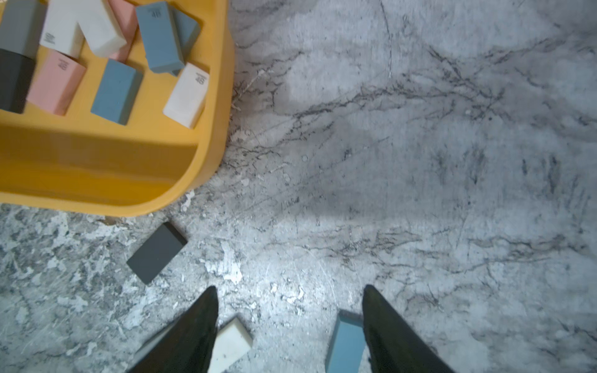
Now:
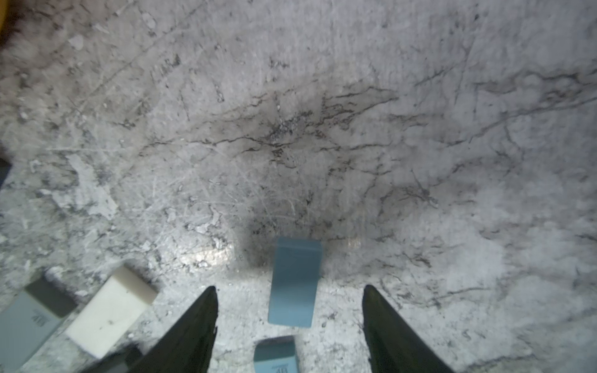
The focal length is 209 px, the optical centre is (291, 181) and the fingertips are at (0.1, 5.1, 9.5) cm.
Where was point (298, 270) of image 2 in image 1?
[351, 341]
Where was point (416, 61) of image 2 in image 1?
[434, 221]
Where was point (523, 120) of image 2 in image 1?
[498, 265]
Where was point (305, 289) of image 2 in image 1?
[352, 355]
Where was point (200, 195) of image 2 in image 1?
[294, 278]
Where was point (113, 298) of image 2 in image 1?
[230, 339]
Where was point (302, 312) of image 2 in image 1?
[348, 371]
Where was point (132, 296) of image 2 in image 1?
[243, 340]
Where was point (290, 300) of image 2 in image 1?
[340, 361]
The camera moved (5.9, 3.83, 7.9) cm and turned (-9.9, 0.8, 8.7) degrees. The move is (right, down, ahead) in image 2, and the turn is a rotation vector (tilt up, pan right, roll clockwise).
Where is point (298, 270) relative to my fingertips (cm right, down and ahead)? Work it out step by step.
Same point in image 1: (351, 341)
Lens distortion: small
Without the rotation = (351, 341) rotated by (9.9, -0.8, -8.7) degrees = (360, 280)
Parallax in x = 360 - 298 = 62 px
Pixels from centre = 360 - 291 = 69 px
Depth = (focal length * move right - pixels from centre * move ahead) / parallax = (209 * 5.9 - 69 * 7.9) / 62 = (1233.1 - 545.1) / 62 = 688 / 62 = 11.1 cm
Right of the camera: about 0.4 cm
Down from the camera: about 4.4 cm
From the fingertips = (right, down, depth) - fingertips = (0.4, 4.4, 11.1) - (0.1, 5.1, 9.5) = (0.3, -0.7, 1.6) cm
Between the fingers? no
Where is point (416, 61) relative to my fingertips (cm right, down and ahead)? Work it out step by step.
Same point in image 1: (434, 221)
Lens distortion: small, but non-square pixels can throw off triangulation
Estimated depth: about 10.6 cm
Right of the camera: about 6.4 cm
Down from the camera: about -5.7 cm
From the fingertips = (right, down, depth) - fingertips = (6.4, -5.7, 10.6) - (0.1, 5.1, 9.5) = (6.3, -10.8, 1.1) cm
Between the fingers? no
